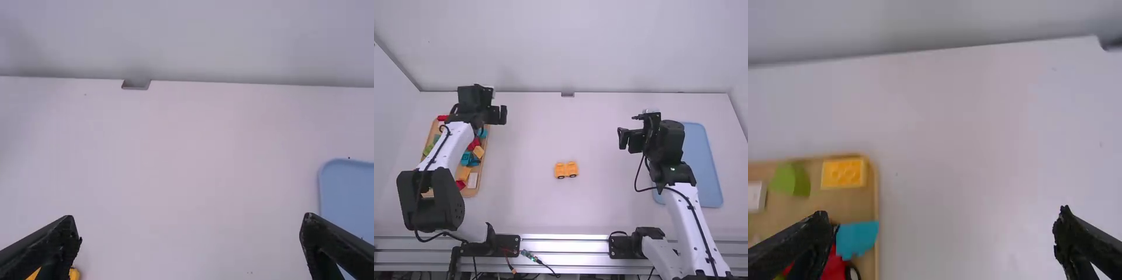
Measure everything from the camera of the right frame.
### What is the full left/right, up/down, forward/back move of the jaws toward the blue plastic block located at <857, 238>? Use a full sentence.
In the tool frame, the blue plastic block located at <857, 238> is offset from the fingertips by 8.6cm to the left, 11.9cm down and 9.6cm forward.

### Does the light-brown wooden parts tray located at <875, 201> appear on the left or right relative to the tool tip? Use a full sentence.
Aligning the TCP with the light-brown wooden parts tray located at <875, 201> requires a shift to the left.

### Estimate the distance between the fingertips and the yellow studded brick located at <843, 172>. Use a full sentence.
The yellow studded brick located at <843, 172> sits 20.7cm from the gripper's fingertips.

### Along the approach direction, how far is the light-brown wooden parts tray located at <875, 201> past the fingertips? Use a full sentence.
Looking down the gripper's axis, the fingertips are behind the light-brown wooden parts tray located at <875, 201> by 14.4cm.

